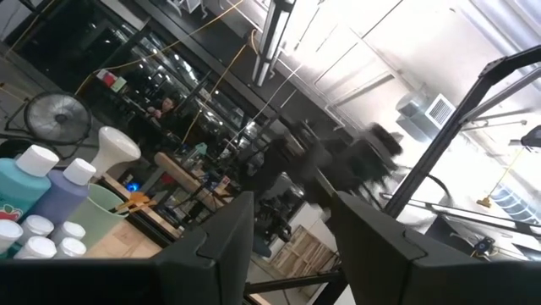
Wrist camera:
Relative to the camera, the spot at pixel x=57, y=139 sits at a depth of 2.8 m.
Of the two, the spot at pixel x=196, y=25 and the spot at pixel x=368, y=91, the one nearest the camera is the spot at pixel x=368, y=91.
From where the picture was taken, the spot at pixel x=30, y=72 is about 3.9 m away.
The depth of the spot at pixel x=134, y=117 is 4.2 m.
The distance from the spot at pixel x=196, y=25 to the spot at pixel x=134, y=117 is 1.8 m.
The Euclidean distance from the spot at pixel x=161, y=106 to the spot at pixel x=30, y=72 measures 1.8 m.
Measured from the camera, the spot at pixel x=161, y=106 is 4.3 m away.
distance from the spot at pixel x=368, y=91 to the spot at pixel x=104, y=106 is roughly 3.8 m
